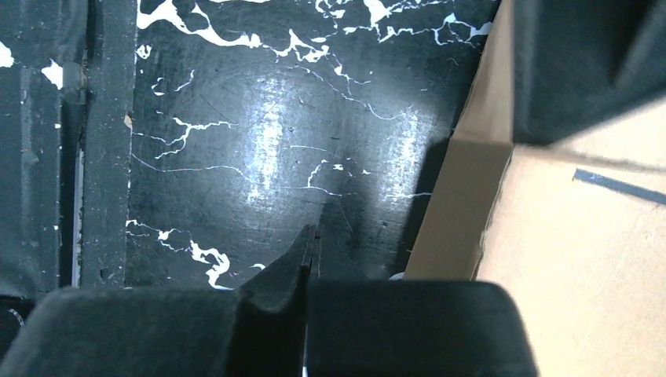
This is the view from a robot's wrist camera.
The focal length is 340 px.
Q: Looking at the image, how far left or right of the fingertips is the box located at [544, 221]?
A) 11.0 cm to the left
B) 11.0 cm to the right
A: B
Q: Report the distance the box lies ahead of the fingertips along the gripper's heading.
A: 1.0 cm
